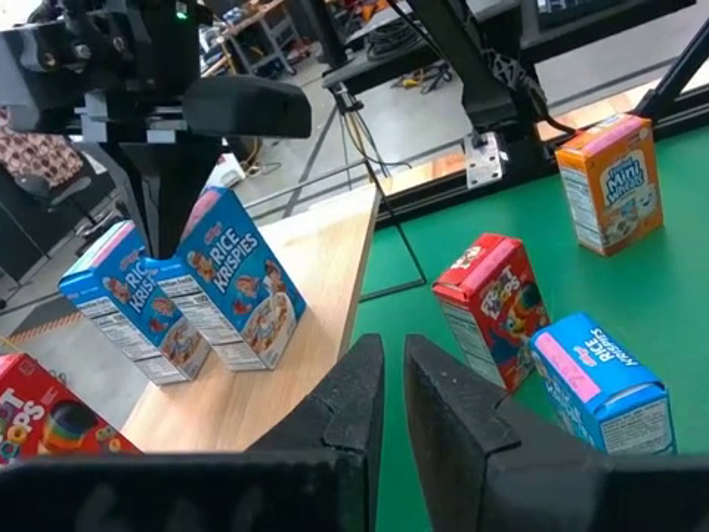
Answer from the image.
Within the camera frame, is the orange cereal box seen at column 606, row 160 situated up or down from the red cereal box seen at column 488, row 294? up
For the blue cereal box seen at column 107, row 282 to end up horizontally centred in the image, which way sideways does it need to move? right
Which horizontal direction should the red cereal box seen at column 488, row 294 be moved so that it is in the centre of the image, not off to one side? left
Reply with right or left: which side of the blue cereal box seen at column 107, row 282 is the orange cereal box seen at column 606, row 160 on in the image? right
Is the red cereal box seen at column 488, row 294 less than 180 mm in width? yes
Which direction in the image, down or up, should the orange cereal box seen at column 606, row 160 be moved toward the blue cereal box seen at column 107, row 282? down
